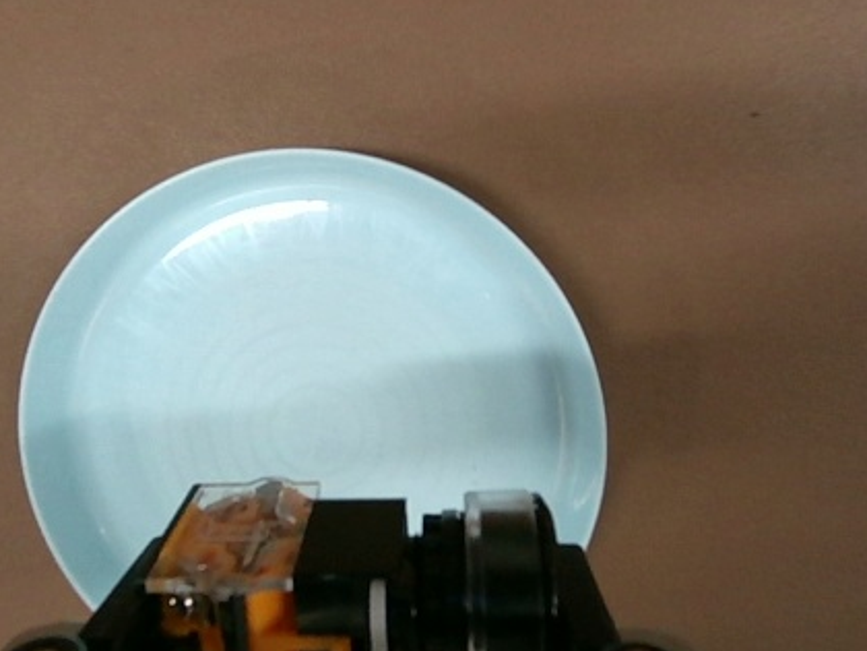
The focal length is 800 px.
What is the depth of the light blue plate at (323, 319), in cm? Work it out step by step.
Real span ≈ 17.6 cm
Opposite edges: (20, 398), (580, 327)
Apparent span = sqrt((580 - 20)^2 + (398 - 327)^2) = 564 px
Distance = focal length * real span / apparent span = 800 * 17.6 / 564 = 25.0 cm
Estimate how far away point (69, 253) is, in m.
0.26
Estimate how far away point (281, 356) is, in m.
0.26
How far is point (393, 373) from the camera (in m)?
0.26
